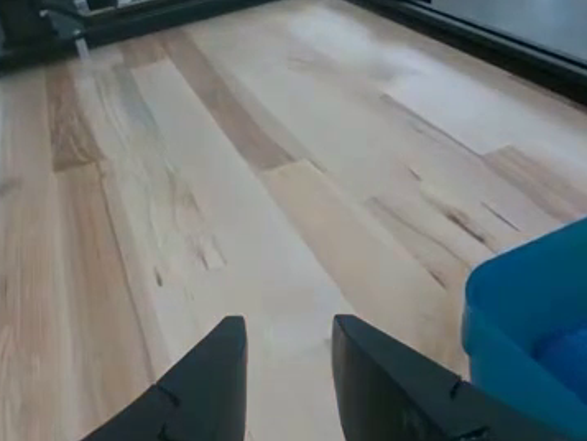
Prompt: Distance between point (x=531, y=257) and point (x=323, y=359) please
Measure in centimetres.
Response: 9.6 centimetres

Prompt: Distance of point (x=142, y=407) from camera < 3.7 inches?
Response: yes

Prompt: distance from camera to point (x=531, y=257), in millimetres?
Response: 179 millimetres

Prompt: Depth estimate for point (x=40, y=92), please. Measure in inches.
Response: 20.9 inches

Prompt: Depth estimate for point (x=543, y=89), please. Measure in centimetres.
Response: 41.6 centimetres

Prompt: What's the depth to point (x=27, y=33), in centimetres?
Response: 59.4 centimetres

